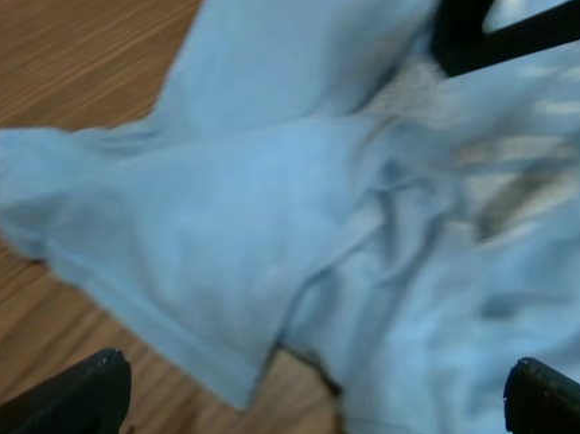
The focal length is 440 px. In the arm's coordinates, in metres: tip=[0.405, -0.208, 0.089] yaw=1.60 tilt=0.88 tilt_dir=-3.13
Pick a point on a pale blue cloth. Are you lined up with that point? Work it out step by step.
Pale blue cloth: pixel (435, 227)
Where the gripper would land if it went straight down: (315, 395)
Offset right in the picture ≈ 0.056 m
Offset up in the picture ≈ 0.074 m
Picture right, in the arm's axes = (cos(yaw), sin(yaw)) = (cos(1.60), sin(1.60)) = (-0.029, 1.000)
Picture up, in the arm's axes = (-sin(yaw), cos(yaw)) = (-1.000, -0.029)
Move = offset right · picture right + offset up · picture up = 0.056 · (-0.029, 1.000) + 0.074 · (-1.000, -0.029) = (-0.076, 0.054) m
Goal = tip + move = (0.405, -0.208) + (-0.076, 0.054) = (0.329, -0.154) m
Length of the move = √((-0.076)² + 0.054²) = 0.093 m
Lined up (within 0.02 m)? 0.093 ≥ 0.02, so no
